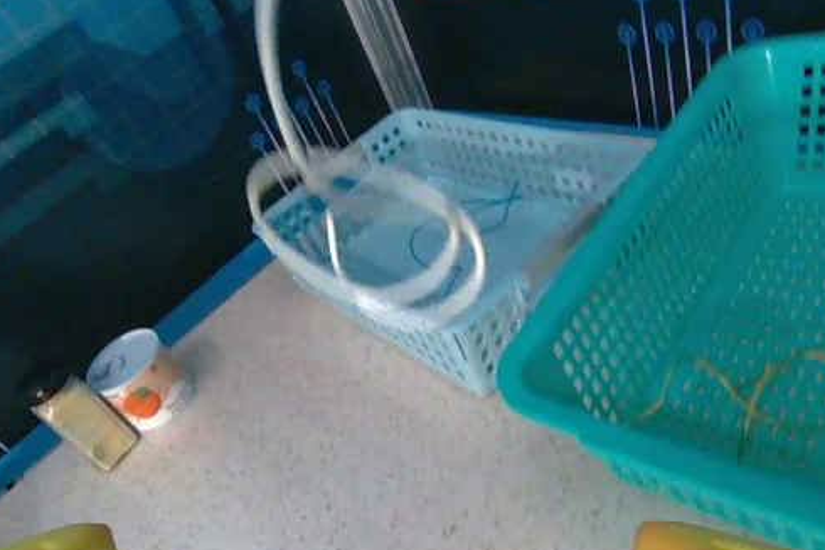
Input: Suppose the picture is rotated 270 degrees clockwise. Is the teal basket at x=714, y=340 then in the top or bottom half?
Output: top
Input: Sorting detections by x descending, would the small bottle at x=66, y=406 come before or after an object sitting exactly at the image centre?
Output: after
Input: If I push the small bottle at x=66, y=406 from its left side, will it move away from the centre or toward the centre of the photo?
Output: toward the centre
